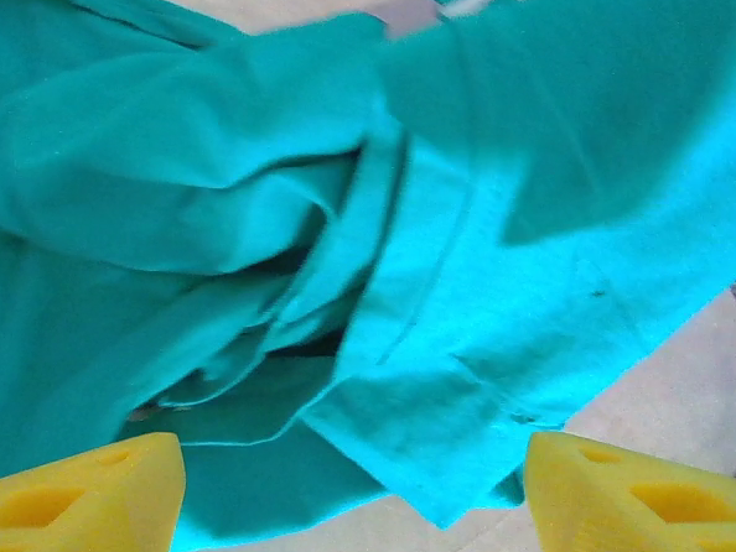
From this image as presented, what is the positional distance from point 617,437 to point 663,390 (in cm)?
8.8

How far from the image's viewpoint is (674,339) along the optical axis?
0.465 m

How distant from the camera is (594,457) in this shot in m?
0.080

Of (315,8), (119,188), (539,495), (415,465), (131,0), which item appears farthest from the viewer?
(315,8)

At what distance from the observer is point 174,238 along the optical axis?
148 millimetres

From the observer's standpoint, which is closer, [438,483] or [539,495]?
[539,495]

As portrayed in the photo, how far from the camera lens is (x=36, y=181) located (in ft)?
0.482

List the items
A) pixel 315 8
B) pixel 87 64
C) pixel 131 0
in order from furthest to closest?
pixel 315 8, pixel 131 0, pixel 87 64

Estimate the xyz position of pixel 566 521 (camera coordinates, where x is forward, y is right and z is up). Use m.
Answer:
(0.079, 0.032, -0.040)

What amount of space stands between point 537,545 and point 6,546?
309mm

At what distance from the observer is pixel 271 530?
19.4 centimetres

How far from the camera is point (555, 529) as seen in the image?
83mm

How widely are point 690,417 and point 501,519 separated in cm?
24.9

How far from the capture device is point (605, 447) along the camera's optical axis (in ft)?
0.275

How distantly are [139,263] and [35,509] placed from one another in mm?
93

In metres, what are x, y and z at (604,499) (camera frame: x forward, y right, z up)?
(0.068, 0.033, -0.031)

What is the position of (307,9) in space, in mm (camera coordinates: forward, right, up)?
(355, -44, 197)

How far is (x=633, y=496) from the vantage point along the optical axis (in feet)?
0.221

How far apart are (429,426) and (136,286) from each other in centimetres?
11.2

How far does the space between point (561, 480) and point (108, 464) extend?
74 mm

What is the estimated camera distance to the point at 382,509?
25.1cm

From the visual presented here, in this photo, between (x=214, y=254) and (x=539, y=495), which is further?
(x=214, y=254)

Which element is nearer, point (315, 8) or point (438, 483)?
point (438, 483)
